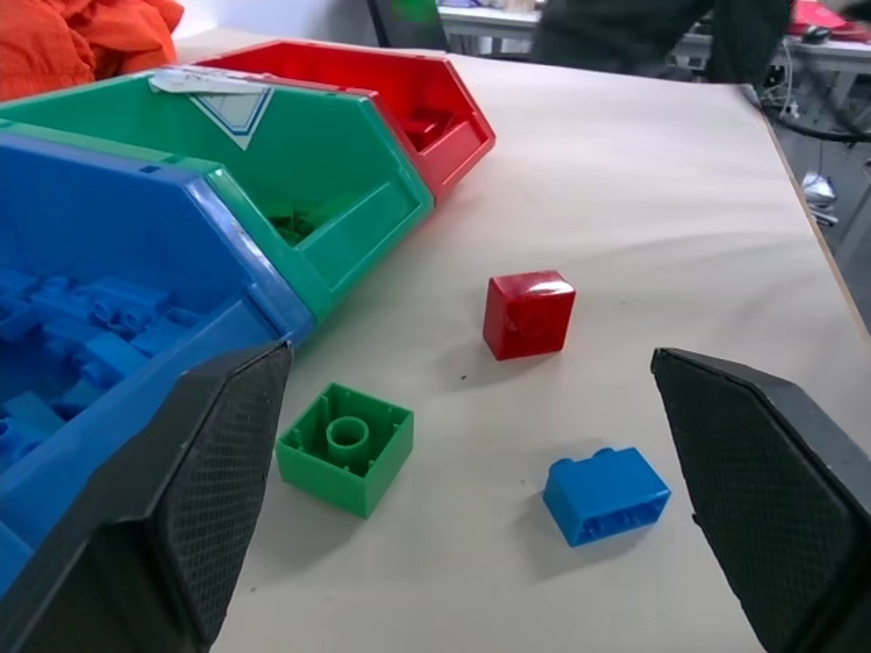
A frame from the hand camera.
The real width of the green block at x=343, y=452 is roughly 3.6 cm.
